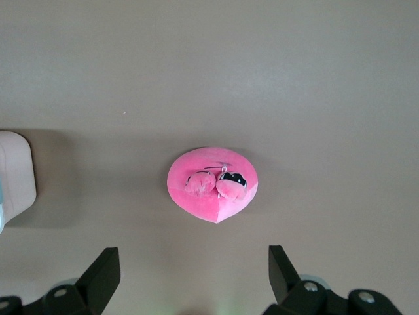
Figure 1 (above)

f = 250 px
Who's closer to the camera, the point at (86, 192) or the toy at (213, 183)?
toy at (213, 183)
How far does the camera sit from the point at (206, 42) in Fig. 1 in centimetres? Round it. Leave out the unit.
55
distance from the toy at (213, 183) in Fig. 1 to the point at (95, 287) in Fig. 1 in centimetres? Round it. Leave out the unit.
33
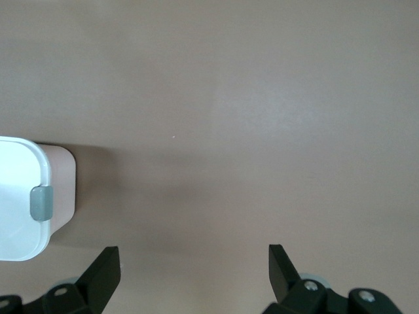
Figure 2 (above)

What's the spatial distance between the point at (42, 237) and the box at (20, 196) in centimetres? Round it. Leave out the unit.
9
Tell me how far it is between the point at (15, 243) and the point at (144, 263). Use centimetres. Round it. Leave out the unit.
28
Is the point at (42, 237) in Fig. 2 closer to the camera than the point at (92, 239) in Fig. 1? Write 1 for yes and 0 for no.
1
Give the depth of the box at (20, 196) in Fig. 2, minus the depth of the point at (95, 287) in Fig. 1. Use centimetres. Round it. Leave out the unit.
35
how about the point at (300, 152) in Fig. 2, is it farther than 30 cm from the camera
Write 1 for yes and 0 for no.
1
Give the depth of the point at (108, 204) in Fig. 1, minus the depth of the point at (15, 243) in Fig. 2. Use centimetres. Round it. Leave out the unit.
16
